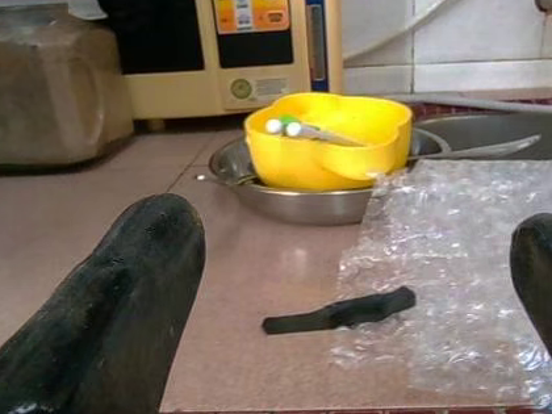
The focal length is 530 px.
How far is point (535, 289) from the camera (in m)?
0.095
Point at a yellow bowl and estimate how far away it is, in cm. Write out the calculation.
Position in the image: (287, 162)
Endpoints: (247, 142), (409, 142)
Span in the image = 409 - 247 = 162 px
True span ≈ 9.7 cm
Depth = focal length · true span / span in the image = 530 · 9.7 / 162 = 31.7 cm
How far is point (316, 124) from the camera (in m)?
0.392
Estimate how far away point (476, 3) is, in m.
0.643
